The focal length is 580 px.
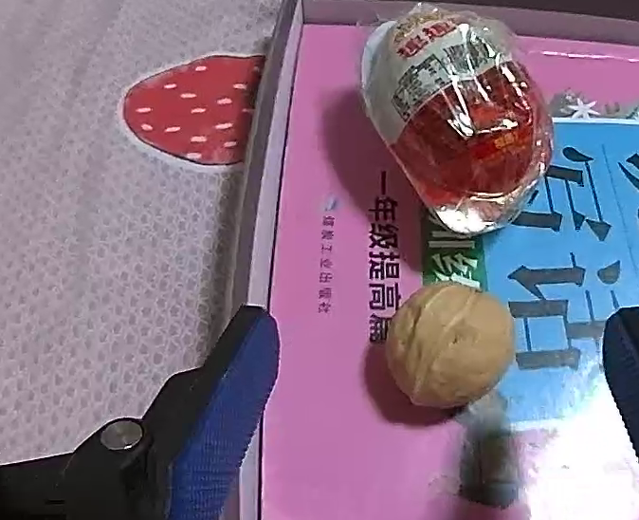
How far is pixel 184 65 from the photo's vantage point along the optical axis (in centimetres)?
22.5

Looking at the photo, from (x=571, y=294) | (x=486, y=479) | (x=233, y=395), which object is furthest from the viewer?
(x=571, y=294)

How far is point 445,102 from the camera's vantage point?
155 mm

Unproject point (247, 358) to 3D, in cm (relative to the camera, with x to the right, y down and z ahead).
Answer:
(-1.3, 1.8, 10.7)

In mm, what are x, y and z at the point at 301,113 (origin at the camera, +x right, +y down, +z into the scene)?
(-7, -53, 209)

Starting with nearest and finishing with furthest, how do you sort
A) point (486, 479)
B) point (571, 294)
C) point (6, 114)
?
point (486, 479) < point (571, 294) < point (6, 114)

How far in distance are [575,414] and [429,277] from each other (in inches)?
2.38

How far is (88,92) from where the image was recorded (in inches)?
8.57

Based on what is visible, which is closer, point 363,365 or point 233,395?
point 233,395

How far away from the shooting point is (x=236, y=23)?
0.235 meters

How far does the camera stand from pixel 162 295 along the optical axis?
0.583 ft

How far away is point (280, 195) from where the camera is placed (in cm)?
19.2

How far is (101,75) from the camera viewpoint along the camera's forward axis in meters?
0.222

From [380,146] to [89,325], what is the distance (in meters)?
0.115

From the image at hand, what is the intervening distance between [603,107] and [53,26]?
245 millimetres

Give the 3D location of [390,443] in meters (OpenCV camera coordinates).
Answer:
(0.017, 0.050, 0.155)

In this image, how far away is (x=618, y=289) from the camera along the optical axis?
17.0 cm

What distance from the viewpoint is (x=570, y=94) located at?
0.210 m

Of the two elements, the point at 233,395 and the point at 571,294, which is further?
the point at 571,294

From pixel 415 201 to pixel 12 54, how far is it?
191 mm

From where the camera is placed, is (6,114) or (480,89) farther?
(6,114)

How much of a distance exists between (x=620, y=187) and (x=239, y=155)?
0.449 ft

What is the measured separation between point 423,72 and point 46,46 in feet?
0.574
